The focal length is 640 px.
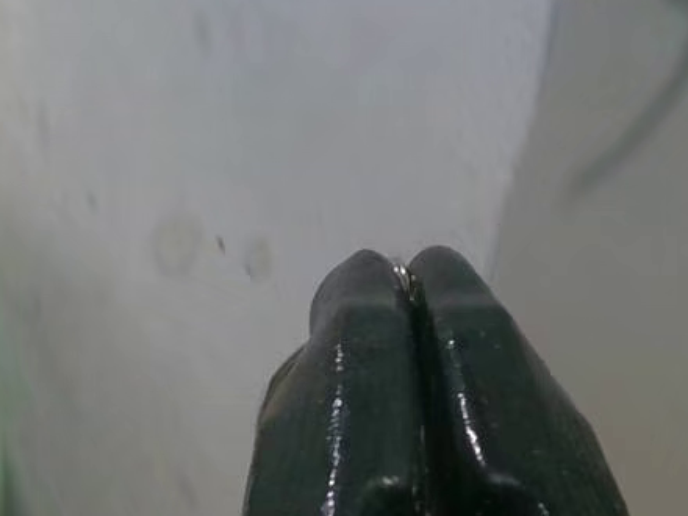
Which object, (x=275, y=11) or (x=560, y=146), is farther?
(x=275, y=11)

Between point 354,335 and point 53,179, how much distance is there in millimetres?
660

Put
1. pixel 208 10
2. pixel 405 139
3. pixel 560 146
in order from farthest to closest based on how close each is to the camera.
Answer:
pixel 208 10
pixel 405 139
pixel 560 146

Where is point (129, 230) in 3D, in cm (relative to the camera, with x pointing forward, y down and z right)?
(48.2, -2.1, -16.2)

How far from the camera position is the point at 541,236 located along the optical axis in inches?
7.64

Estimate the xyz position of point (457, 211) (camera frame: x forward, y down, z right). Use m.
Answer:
(0.221, -0.016, 0.040)

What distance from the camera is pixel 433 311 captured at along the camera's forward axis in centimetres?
7.4

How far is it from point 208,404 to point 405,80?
24.5 cm

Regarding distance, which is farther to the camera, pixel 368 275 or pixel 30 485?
pixel 30 485

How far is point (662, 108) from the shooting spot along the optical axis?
161mm

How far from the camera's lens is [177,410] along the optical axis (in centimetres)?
43.4

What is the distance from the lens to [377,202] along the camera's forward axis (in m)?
0.255

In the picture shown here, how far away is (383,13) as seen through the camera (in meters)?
0.242

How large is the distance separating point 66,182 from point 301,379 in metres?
0.609

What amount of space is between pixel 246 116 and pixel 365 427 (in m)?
0.289

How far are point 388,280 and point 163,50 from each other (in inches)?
14.77

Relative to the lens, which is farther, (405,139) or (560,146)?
(405,139)

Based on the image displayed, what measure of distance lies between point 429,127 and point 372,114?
1.25 inches

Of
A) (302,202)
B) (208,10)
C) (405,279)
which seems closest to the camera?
(405,279)

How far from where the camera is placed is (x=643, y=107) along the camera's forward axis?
0.541 ft

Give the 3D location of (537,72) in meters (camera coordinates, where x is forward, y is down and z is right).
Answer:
(0.191, -0.056, 0.059)

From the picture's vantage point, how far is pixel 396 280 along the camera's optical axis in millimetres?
83

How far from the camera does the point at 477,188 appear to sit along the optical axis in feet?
0.700
